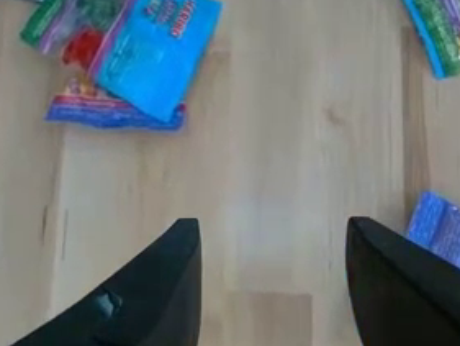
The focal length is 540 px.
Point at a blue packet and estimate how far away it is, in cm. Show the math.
Location: (157, 41)
Edges: (117, 24), (197, 64)
Size in the image = √((197 - 117)² + (64 - 24)²) = 89 px
Physical size ≈ 4.6 cm
Depth = focal length · physical size / size in the image = 540 · 4.6 / 89 = 27.9 cm
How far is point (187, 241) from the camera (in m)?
0.090
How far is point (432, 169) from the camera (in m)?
0.258
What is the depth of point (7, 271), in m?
0.279
